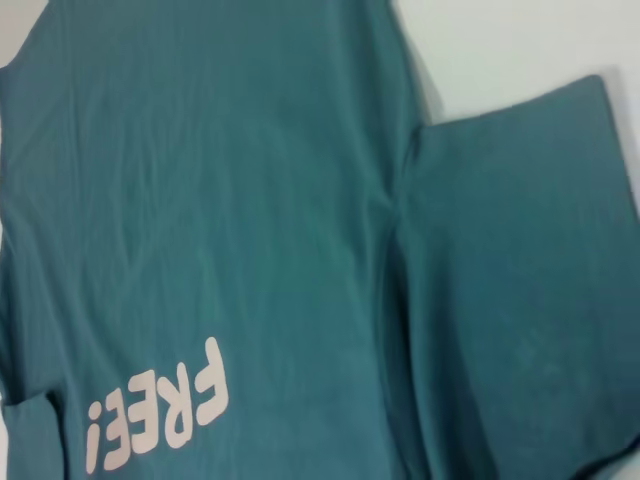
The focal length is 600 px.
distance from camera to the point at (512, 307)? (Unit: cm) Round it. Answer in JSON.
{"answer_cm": 24}

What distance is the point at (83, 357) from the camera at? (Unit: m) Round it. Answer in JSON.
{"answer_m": 0.49}

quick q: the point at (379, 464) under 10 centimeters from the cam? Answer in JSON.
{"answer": false}

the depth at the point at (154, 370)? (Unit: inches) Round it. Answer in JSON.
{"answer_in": 16}

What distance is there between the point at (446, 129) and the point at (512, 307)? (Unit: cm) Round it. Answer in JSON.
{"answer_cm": 8}

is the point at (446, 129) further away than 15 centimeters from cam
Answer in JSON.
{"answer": true}

